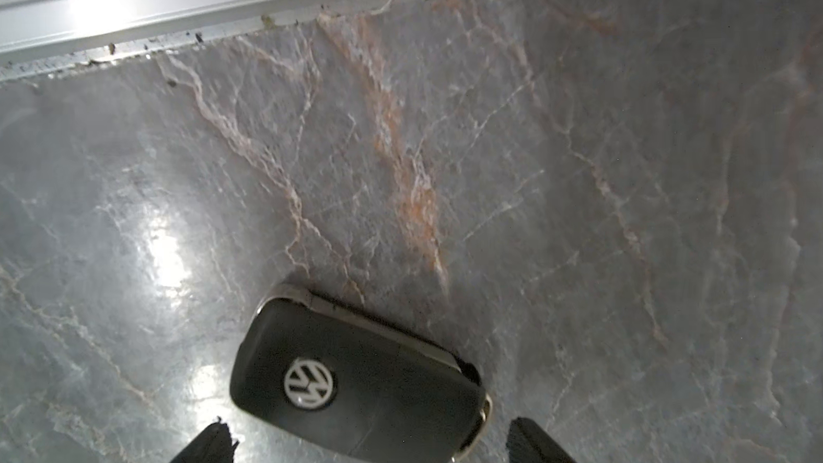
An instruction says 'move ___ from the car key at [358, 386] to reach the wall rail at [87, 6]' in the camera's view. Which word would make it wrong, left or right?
right

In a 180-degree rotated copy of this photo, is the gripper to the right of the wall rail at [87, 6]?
no

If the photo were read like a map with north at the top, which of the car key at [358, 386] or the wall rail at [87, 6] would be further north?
the wall rail

